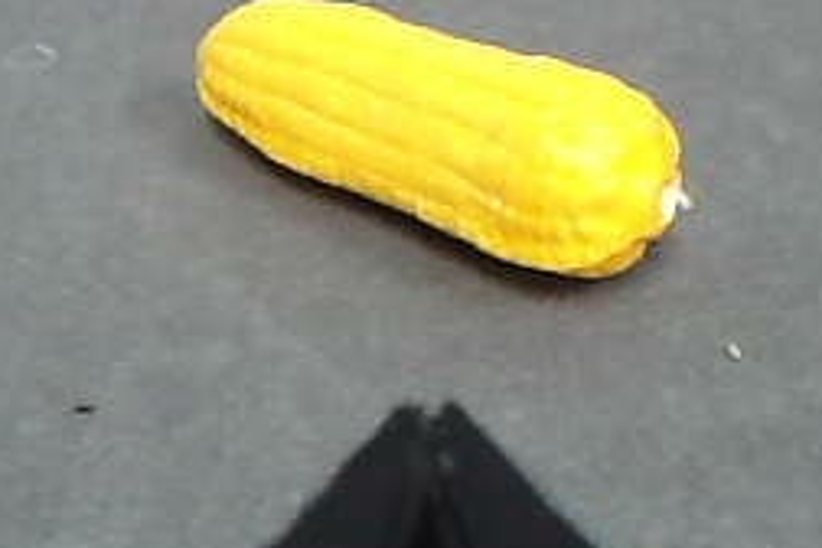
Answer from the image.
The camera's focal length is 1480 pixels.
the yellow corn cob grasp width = 0.042 m.
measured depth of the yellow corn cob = 0.302 m.
